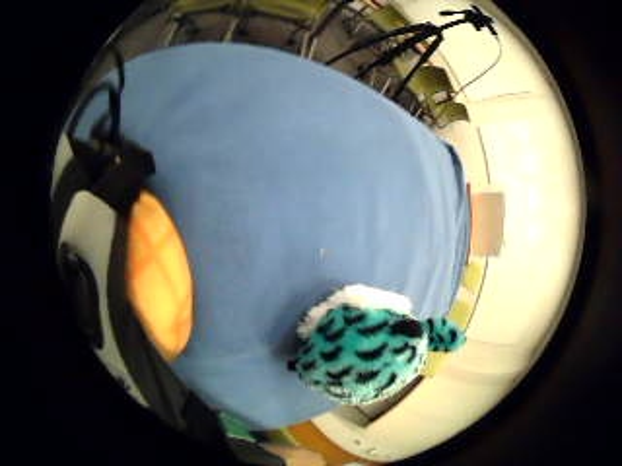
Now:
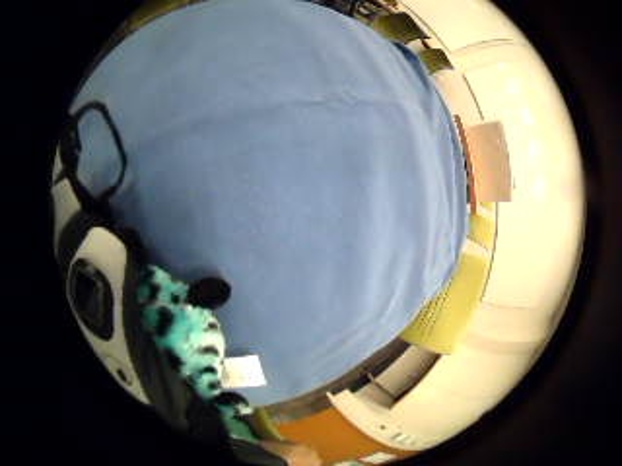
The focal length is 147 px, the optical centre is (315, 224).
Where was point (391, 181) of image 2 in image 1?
[431, 288]
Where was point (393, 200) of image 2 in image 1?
[429, 296]
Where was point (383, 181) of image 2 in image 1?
[429, 289]
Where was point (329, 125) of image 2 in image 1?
[423, 274]
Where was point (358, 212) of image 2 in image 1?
[418, 306]
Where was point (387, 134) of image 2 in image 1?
[437, 264]
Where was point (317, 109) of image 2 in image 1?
[422, 268]
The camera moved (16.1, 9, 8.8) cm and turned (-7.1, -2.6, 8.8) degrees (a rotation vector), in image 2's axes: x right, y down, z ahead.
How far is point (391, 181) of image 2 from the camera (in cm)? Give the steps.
In image 1: (431, 288)
Lens distortion: too large to triangulate
Depth ~ 11.1 cm
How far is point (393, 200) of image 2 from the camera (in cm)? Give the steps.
In image 1: (429, 296)
Lens distortion: too large to triangulate
Depth ~ 11.4 cm
